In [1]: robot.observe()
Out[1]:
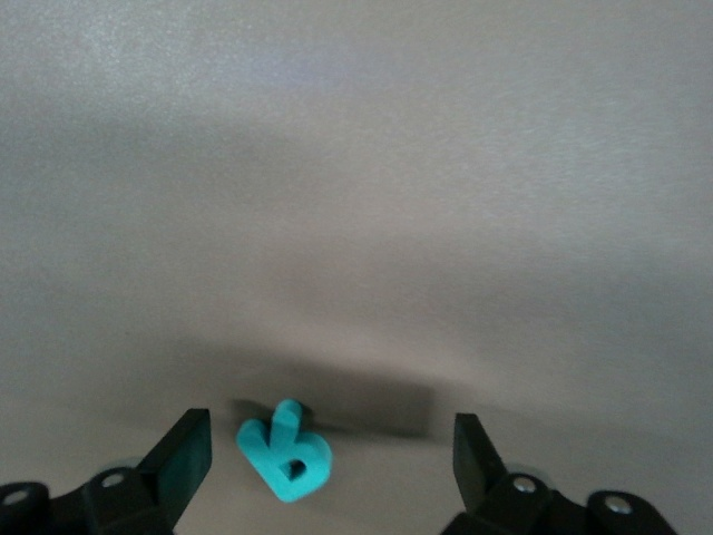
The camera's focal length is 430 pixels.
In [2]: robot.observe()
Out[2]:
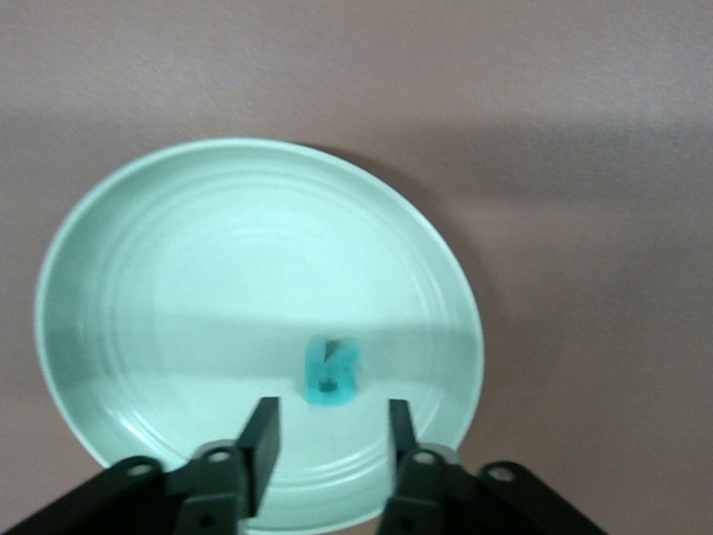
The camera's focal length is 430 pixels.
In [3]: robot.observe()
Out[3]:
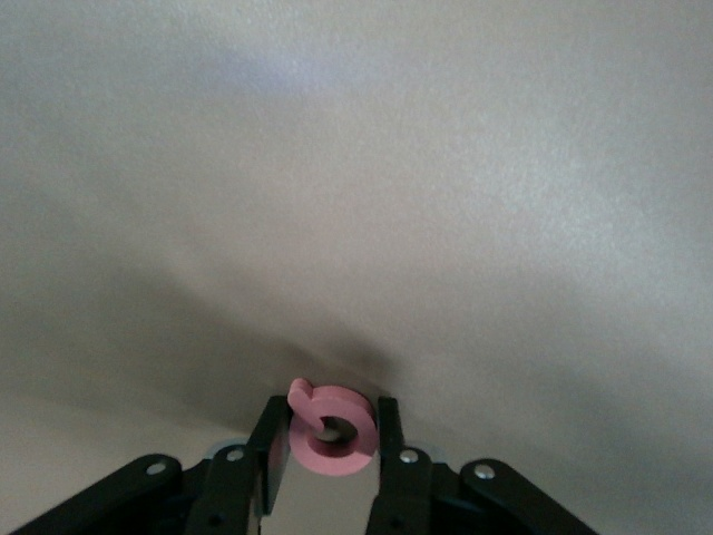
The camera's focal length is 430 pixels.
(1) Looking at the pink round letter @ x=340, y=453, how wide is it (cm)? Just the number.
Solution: 2.9
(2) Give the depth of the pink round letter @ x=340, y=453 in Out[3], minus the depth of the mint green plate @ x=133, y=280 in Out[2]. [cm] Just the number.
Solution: -5.6
